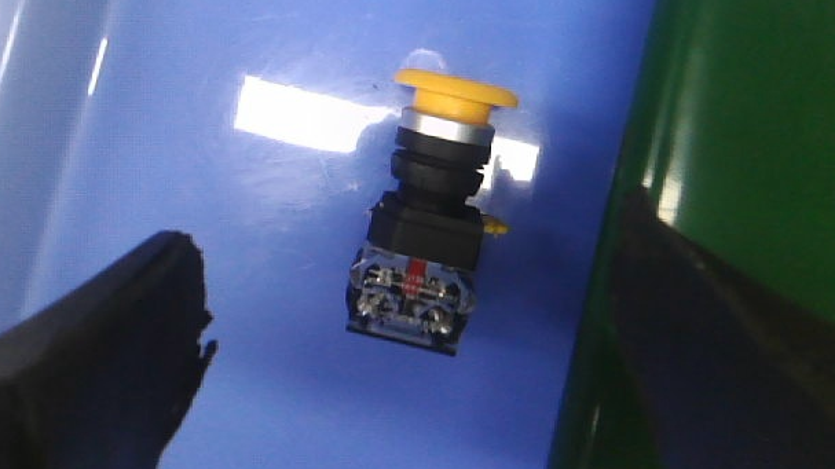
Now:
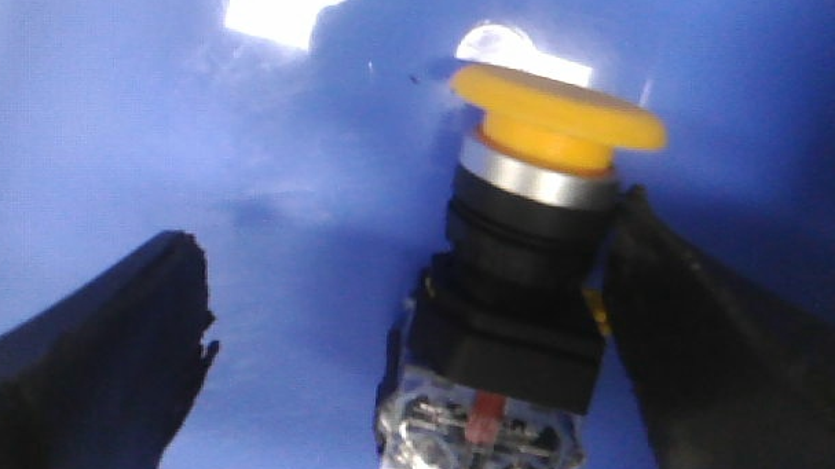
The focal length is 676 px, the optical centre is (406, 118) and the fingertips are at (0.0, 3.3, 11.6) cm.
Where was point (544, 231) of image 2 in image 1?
[447, 157]
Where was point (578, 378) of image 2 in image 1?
[470, 247]
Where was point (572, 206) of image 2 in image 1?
[466, 142]
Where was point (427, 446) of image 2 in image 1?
[377, 296]
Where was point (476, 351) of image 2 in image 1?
[406, 231]
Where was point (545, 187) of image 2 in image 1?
[449, 131]
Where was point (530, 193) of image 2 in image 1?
[440, 135]
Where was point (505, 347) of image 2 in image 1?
[424, 228]
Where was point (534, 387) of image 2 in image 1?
[443, 253]
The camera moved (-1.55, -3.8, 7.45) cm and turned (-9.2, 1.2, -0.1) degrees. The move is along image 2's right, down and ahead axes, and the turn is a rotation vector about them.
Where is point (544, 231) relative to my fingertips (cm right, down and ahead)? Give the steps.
In image 1: (447, 157)
Lens distortion: small
Without the rotation = (447, 157) rotated by (9.2, -1.2, 0.1) degrees = (433, 48)
Shift in y = 48 - 231 = -183 px
Pixels from centre = 48 - 118 = -70 px
Depth = (focal length * move down - pixels from centre * move ahead) / shift = (676 * (-3.8) - (-70) * 7.45) / (-183) = (-2568.8 - (-521.5)) / (-183) = -2047.3 / (-183) = 11.2 cm
Right of the camera = (x - centre x) * depth / focal length = (544 - 406) * 11.2 / 676 = 2.3 cm
Down from the camera = (y - centre y) * depth / focal length = (231 - 118) * 11.2 / 676 = 1.9 cm
From the fingertips = (right, down, depth) - fingertips = (2.3, 1.9, 11.2) - (0.0, 3.3, 11.6) = (2.3, -1.4, -0.4) cm
Between the fingers? maybe
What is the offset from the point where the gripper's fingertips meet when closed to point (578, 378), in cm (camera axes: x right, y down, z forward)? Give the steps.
In image 1: (470, 247)
Lens distortion: small
Without the rotation = (470, 247) rotated by (9.2, -1.2, 0.1) degrees = (455, 137)
Shift in y = 137 - 378 = -241 px
Pixels from centre = 137 - 118 = 19 px
Depth = (focal length * move down - pixels from centre * move ahead) / shift = (676 * (-3.8) - 19 * 7.45) / (-241) = (-2568.8 - 141.55) / (-241) = -2710.35 / (-241) = 11.2 cm
Right of the camera = (x - centre x) * depth / focal length = (578 - 406) * 11.2 / 676 = 2.8 cm
Down from the camera = (y - centre y) * depth / focal length = (378 - 118) * 11.2 / 676 = 4.3 cm
From the fingertips = (right, down, depth) - fingertips = (2.8, 4.3, 11.2) - (0.0, 3.3, 11.6) = (2.8, 1.0, -0.4) cm
Between the fingers? maybe
